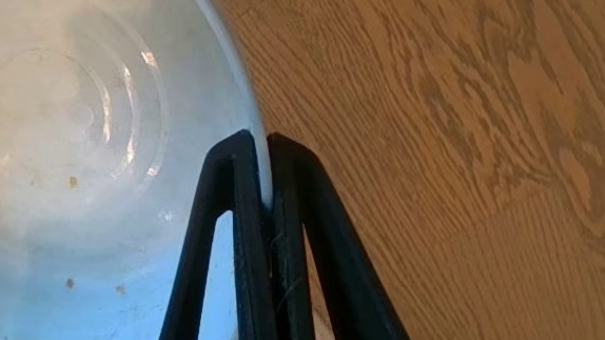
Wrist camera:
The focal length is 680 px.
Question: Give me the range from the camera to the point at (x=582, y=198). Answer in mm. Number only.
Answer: 702

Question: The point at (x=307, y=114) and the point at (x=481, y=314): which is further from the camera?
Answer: point at (x=481, y=314)

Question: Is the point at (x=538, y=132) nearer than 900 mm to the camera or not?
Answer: yes

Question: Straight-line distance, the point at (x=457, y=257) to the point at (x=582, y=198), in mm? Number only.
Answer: 130

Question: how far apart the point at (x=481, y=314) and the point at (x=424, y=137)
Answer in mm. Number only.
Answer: 215

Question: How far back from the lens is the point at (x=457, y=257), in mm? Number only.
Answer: 717

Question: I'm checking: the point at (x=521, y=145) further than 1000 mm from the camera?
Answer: no

